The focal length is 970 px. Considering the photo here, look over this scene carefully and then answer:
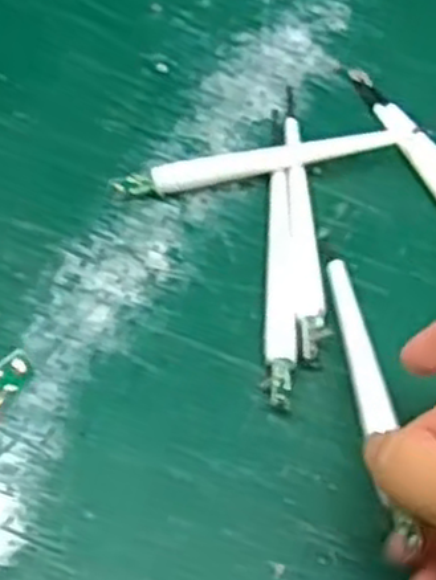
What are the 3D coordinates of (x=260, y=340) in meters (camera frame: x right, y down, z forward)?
(0.016, 0.020, 0.371)

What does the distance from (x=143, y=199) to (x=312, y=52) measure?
124 millimetres

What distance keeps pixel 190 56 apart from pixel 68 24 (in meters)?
0.06

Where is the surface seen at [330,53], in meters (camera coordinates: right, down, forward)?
(0.055, -0.115, 0.472)

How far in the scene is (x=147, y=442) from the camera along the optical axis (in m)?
0.35

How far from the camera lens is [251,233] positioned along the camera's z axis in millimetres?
405

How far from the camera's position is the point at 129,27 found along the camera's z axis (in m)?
0.48

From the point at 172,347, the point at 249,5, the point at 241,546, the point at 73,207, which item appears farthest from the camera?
the point at 249,5

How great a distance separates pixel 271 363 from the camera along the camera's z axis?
35.9 centimetres

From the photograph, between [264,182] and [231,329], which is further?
[264,182]

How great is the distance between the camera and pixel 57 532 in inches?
12.91

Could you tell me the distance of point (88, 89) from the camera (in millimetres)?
453

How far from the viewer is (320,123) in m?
0.44

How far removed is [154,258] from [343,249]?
7.8 centimetres

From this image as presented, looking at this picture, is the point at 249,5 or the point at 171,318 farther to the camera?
the point at 249,5

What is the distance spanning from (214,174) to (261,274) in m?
0.05

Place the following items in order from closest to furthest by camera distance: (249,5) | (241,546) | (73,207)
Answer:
(241,546)
(73,207)
(249,5)

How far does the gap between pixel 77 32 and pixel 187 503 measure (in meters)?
0.25

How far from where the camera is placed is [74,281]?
0.39 meters

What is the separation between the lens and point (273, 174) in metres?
0.42

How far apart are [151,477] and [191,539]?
0.088 feet

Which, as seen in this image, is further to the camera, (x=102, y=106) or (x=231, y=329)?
(x=102, y=106)

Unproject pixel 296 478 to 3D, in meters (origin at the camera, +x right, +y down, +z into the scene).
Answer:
(0.028, 0.067, 0.339)
